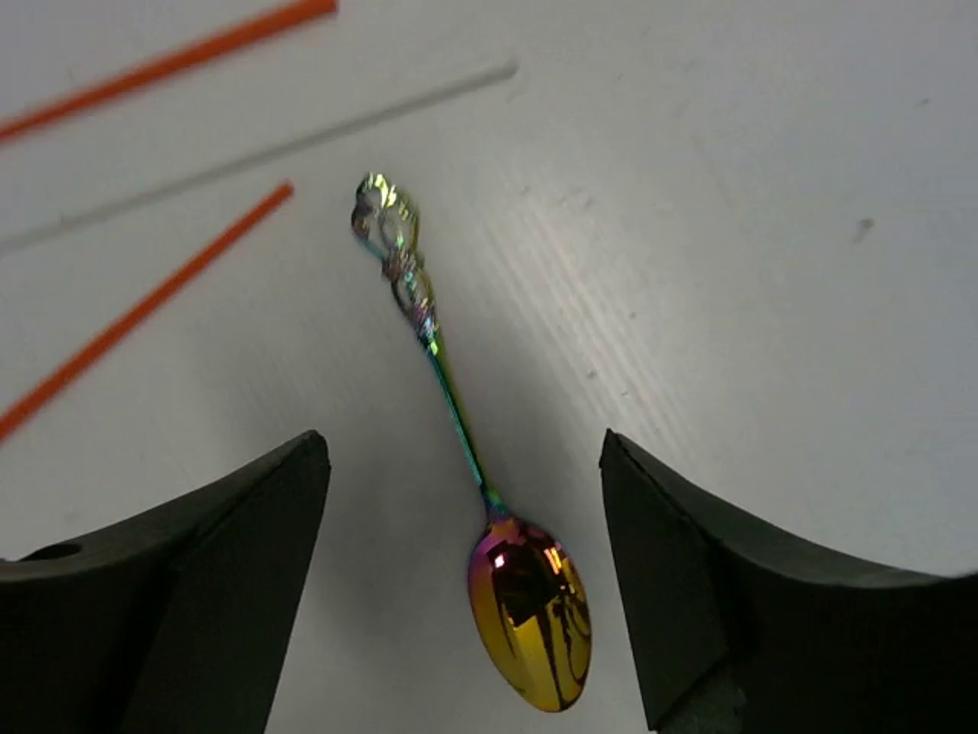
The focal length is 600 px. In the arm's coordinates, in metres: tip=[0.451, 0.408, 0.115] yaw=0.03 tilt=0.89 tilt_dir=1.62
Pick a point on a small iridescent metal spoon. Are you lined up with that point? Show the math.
Small iridescent metal spoon: at (454, 415)
Spot straight below the gripper: (477, 420)
Offset right in the picture ≈ -0.009 m
Offset up in the picture ≈ 0.001 m
Picture right, in the arm's axes = (cos(yaw), sin(yaw)) = (cos(0.03), sin(0.03)) = (1.000, 0.030)
Picture up, in the arm's axes = (-sin(yaw), cos(yaw)) = (-0.030, 1.000)
Move = offset right * picture right + offset up * picture up = -0.009 * (1.000, 0.030) + 0.001 * (-0.030, 1.000) = (-0.009, 0.001) m
New position = tip + move = (0.451, 0.408) + (-0.009, 0.001) = (0.442, 0.409) m
Length of the move = sqrt((-0.009)^2 + 0.001^2) = 0.009 m
Lined up (within 0.02 m)? 0.009 < 0.02, so yes
